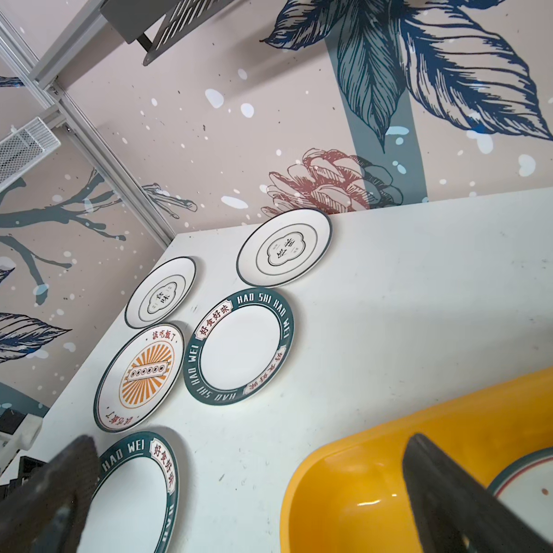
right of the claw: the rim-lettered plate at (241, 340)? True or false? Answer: False.
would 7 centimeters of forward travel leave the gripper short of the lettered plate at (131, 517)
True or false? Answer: True.
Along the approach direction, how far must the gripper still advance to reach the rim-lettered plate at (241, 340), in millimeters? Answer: Looking down the gripper's axis, the fingertips are behind the rim-lettered plate at (241, 340) by 308 millimeters.
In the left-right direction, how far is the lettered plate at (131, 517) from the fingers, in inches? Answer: Taken left-right from the claw, the lettered plate at (131, 517) is located 5.6 inches to the left.
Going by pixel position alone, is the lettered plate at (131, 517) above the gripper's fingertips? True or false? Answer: False.
